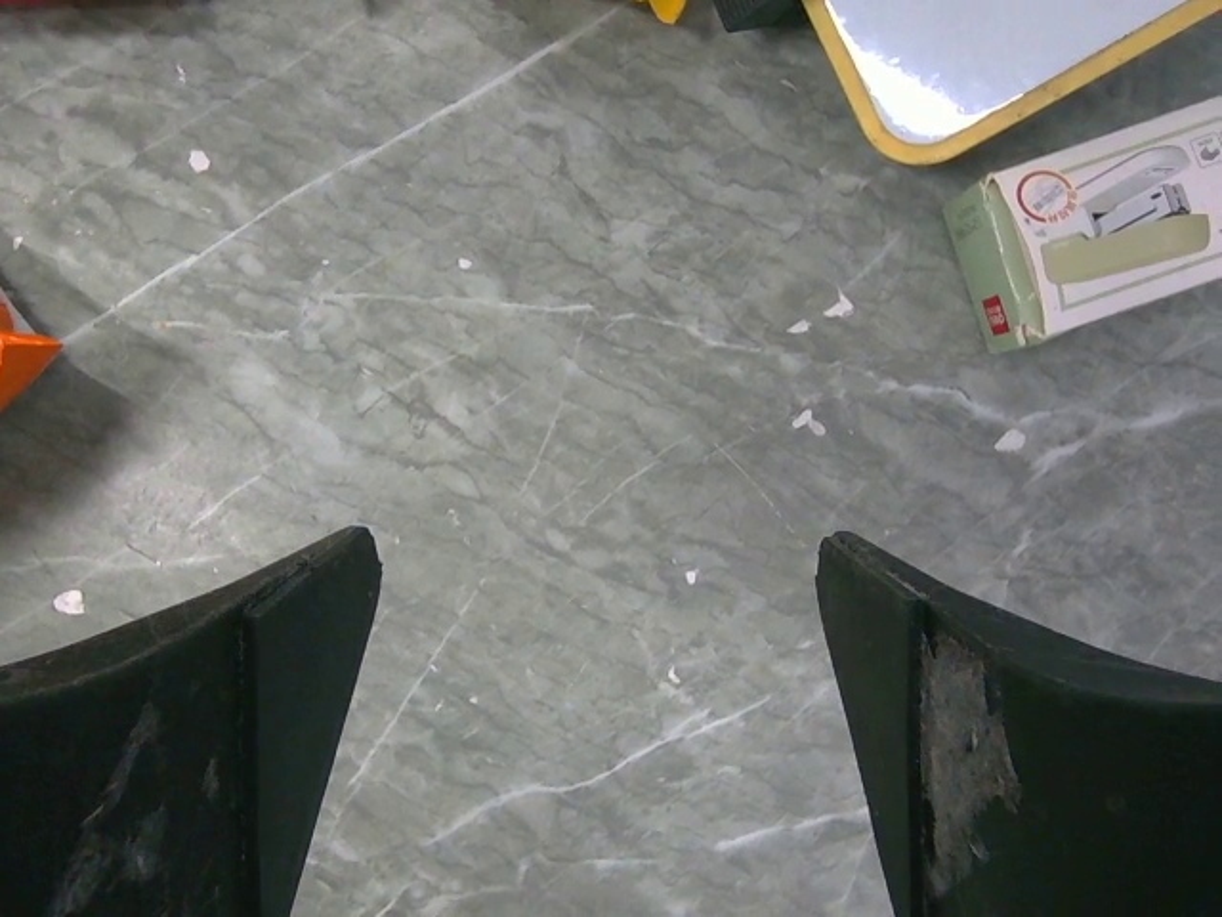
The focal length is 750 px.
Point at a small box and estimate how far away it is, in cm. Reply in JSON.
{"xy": [1075, 237], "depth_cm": 22.6}
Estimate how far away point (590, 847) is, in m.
0.267
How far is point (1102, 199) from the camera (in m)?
0.226
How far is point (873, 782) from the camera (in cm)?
11.9
